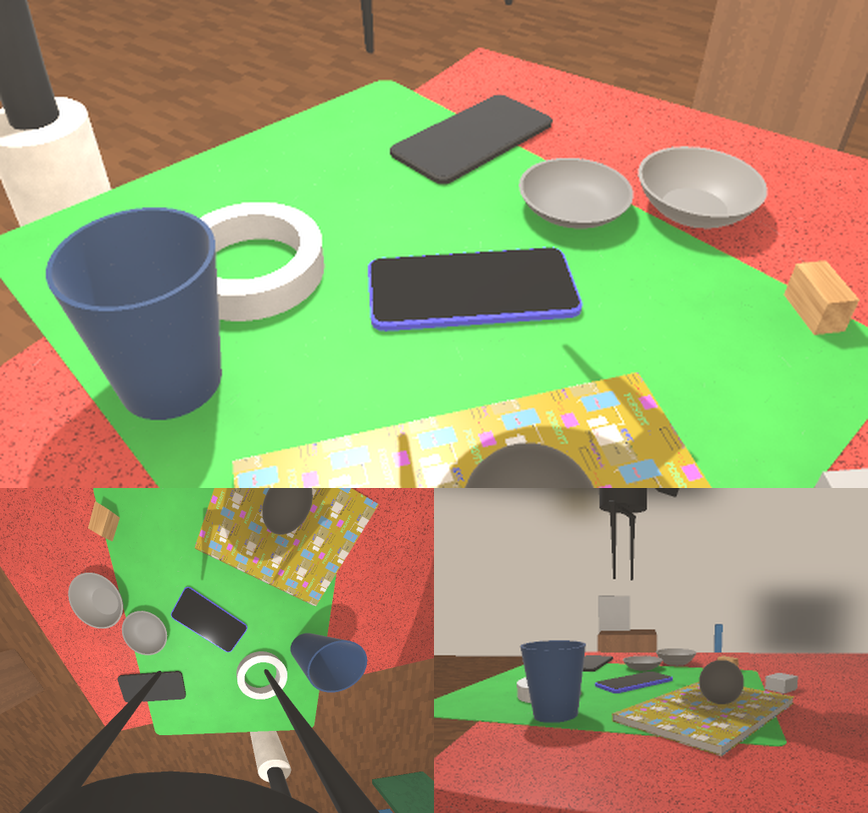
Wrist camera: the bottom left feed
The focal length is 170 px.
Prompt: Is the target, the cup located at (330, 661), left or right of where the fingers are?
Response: right

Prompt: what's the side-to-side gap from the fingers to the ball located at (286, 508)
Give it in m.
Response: right by 0.092 metres

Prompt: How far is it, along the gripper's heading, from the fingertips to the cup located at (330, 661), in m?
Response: approx. 0.154 metres

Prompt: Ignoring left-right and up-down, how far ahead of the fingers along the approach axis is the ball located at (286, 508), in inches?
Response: approx. 4.9 inches

